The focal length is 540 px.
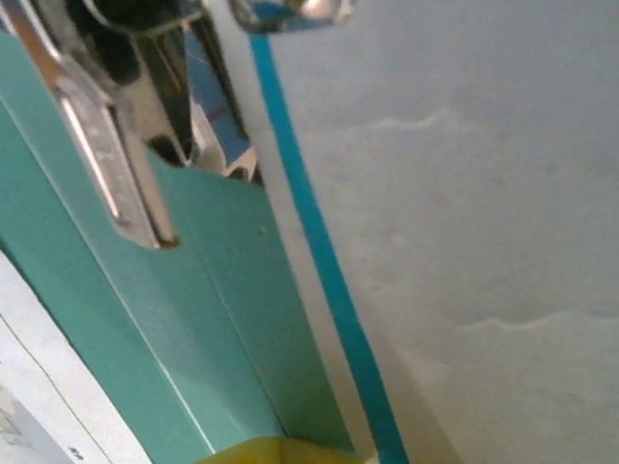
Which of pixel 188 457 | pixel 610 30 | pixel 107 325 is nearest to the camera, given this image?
pixel 610 30

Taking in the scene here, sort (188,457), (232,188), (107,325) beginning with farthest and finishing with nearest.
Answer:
1. (188,457)
2. (107,325)
3. (232,188)

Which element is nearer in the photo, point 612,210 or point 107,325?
point 612,210

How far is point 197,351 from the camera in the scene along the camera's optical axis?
84 millimetres

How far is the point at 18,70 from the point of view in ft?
0.20

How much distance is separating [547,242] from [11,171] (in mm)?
67

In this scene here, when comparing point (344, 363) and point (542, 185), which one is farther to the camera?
point (344, 363)

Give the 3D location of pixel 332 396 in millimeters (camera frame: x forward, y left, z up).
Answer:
(75, -3, -23)

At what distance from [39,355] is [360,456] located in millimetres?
65

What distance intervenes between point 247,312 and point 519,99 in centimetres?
4.5

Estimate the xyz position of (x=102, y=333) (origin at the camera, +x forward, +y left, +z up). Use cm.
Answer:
(9.1, 3.6, -1.8)

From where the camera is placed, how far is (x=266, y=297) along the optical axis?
0.07 m

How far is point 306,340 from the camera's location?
0.07 metres

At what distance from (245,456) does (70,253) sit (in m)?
0.04

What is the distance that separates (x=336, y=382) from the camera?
0.07 m

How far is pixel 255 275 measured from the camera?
0.07 m

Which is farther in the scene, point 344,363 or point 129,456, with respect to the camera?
point 129,456

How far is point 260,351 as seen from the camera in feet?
0.25

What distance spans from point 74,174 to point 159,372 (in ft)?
0.13

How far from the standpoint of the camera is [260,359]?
0.254 ft

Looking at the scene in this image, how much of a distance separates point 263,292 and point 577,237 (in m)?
0.04

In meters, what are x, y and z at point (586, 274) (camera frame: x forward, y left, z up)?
(0.046, -0.023, -0.004)

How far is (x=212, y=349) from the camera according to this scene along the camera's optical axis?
0.08 metres
